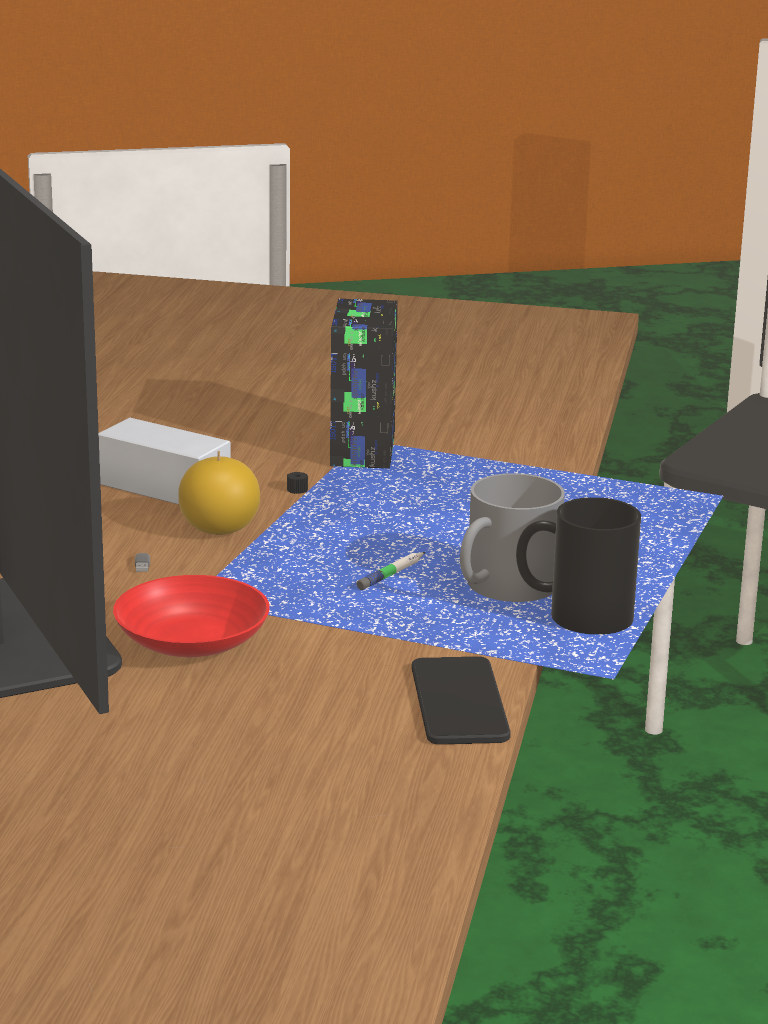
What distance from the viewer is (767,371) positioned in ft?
11.382

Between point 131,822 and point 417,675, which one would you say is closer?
point 131,822

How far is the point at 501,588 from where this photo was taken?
78.88 inches

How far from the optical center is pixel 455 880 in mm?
1564

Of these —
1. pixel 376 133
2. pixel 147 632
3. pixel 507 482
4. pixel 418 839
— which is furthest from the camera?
pixel 376 133

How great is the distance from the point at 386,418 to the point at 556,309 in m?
0.637

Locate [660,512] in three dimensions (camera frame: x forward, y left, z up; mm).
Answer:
(2214, -292, -1)

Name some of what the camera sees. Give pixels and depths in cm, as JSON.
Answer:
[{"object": "mug", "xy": [589, 564], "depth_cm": 191.8}]

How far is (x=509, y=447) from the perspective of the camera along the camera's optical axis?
2380 millimetres

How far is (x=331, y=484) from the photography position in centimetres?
226.8

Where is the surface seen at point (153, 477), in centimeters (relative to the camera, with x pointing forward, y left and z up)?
(221.3, 24.3, 3.6)

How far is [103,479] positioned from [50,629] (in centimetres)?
53.9

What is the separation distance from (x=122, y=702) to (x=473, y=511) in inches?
15.82

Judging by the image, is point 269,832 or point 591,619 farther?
point 591,619

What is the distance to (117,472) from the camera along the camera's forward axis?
7.336 feet

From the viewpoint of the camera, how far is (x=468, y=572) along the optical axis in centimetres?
197.8

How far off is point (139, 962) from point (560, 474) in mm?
986

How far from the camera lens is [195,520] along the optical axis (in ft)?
6.925
